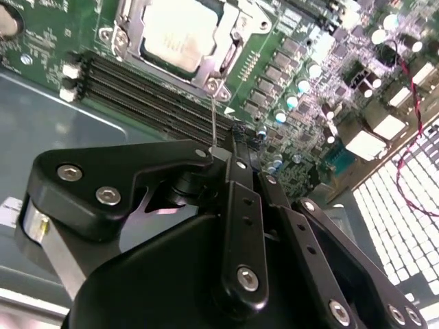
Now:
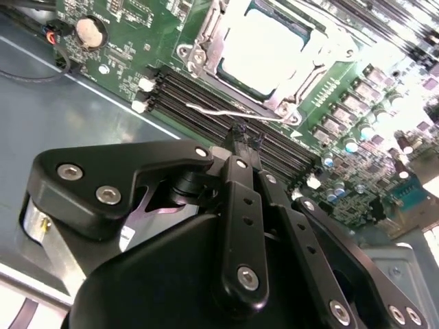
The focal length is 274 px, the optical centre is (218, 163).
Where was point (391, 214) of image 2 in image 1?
[327, 180]
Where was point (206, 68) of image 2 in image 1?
[130, 50]
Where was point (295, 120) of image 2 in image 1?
[226, 96]
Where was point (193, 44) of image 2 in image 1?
[113, 26]
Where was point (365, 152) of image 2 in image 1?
[295, 122]
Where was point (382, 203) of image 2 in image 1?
[318, 170]
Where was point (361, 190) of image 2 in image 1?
[297, 160]
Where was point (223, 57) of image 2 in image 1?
[144, 37]
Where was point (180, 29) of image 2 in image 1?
[98, 11]
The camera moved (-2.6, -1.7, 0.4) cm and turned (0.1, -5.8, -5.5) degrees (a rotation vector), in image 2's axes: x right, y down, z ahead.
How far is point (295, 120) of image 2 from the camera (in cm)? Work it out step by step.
Same point in image 1: (226, 96)
Lens distortion: small
Without the rotation = (226, 96) rotated by (-0.1, 5.8, 5.5) degrees = (260, 98)
Disparity in x = 260 − 295 = -35 px
Pixels from centre = 260 − 218 = 42 px
Depth = (focal length × move right − pixels from centre × move ahead) / disparity = (274 × (-2.6) − 42 × 0.4) / (-35) = (-712.4 − 16.8) / (-35) = -729.2 / (-35) = 20.8 cm
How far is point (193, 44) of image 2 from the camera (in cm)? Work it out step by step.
Same point in image 1: (113, 26)
Lens distortion: small
Without the rotation = (113, 26) rotated by (-0.1, 5.8, 5.5) degrees = (157, 23)
Disparity in x = 157 − 193 = -36 px
Pixels from centre = 157 − 218 = -61 px
Depth = (focal length × move right − pixels from centre × move ahead) / disparity = (274 × (-2.6) − (-61) × 0.4) / (-36) = (-712.4 − (-24.4)) / (-36) = -688 / (-36) = 19.1 cm
